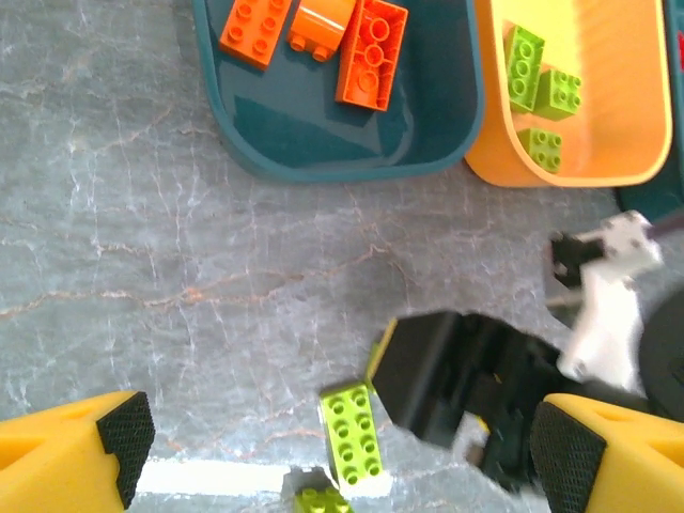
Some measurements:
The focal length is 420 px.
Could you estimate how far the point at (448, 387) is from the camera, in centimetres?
About 18.8 centimetres
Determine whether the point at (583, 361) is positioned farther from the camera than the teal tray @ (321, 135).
No
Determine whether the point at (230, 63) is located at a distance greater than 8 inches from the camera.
Yes
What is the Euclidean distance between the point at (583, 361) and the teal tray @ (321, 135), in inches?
About 8.0 inches
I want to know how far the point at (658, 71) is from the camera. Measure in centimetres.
About 32.1 centimetres
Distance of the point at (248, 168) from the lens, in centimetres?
About 24.2 centimetres
